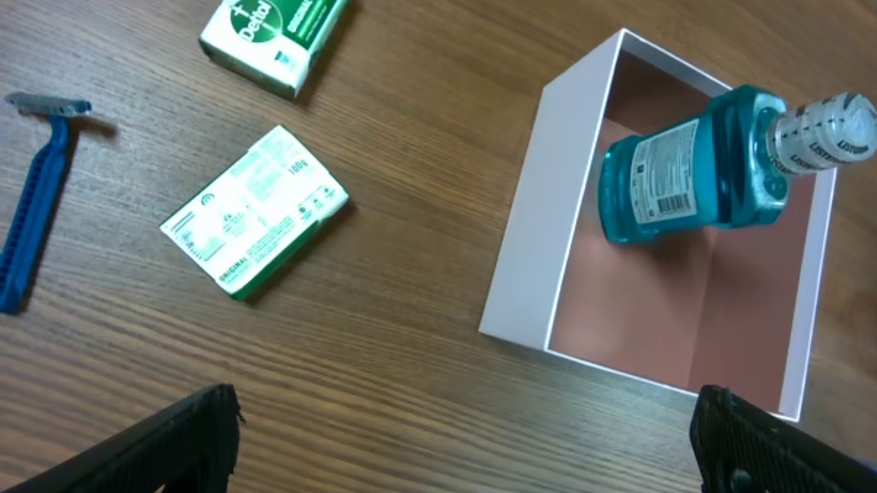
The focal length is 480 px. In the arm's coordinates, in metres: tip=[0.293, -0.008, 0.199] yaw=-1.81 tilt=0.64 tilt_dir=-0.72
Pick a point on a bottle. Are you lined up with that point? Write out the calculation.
Bottle: pixel (695, 175)
Spot straight below the gripper: (353, 327)
Gap right in the image: about 0.179 m
Gap up in the image: about 0.091 m
Image right, in the arm's axes = (cos(yaw), sin(yaw)) = (cos(-1.81), sin(-1.81)) = (-0.237, -0.972)
Image up, in the arm's axes = (-sin(yaw), cos(yaw)) = (0.972, -0.237)
Move = gap right * image right + gap up * image up = 0.179 * (-0.237, -0.972) + 0.091 * (0.972, -0.237) = (0.046, -0.196) m
Goal = tip + move = (0.293, -0.008) + (0.046, -0.196) = (0.339, -0.204) m
Length of the move = sqrt(0.046^2 + (-0.196)^2) = 0.201 m
Lined up (within 0.02 m)? 0.201 >= 0.02, so no
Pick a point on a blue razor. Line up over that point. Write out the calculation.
Blue razor: pixel (26, 235)
Spot straight below the gripper: (353, 327)
Gap right in the image: about -0.166 m
Gap up in the image: about 0.049 m
Image right, in the arm's axes = (cos(yaw), sin(yaw)) = (cos(-1.81), sin(-1.81)) = (-0.237, -0.972)
Image up, in the arm's axes = (-sin(yaw), cos(yaw)) = (0.972, -0.237)
Move = gap right * image right + gap up * image up = -0.166 * (-0.237, -0.972) + 0.049 * (0.972, -0.237) = (0.087, 0.150) m
Goal = tip + move = (0.293, -0.008) + (0.087, 0.150) = (0.380, 0.142) m
Length of the move = sqrt(0.087^2 + 0.150^2) = 0.173 m
Already lined up (within 0.02 m)? 0.173 >= 0.02, so no
